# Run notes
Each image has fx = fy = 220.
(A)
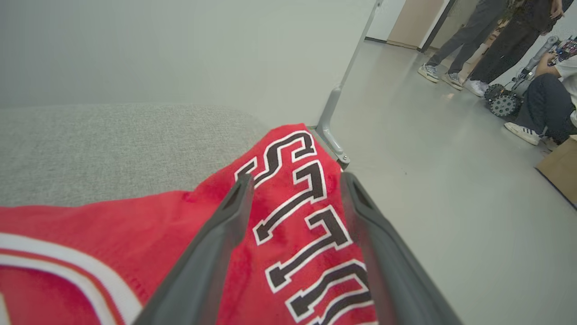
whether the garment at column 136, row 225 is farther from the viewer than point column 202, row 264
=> yes
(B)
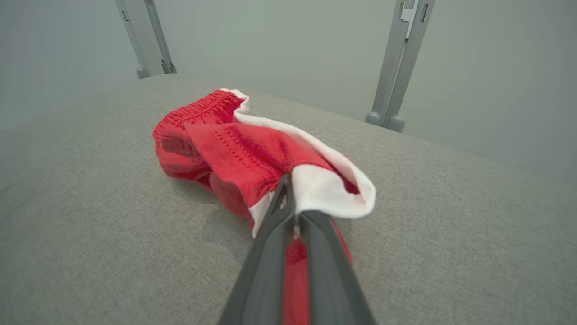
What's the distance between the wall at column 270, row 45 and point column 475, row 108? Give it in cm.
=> 59.0
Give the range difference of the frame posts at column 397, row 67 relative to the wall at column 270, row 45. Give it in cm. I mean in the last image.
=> -15.6
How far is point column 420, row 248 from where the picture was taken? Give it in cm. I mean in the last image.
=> 17.7
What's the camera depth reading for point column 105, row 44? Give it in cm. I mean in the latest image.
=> 84.1
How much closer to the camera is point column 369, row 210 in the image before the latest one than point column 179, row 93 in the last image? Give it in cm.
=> 35.2
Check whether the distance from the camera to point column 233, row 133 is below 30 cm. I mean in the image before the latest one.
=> yes
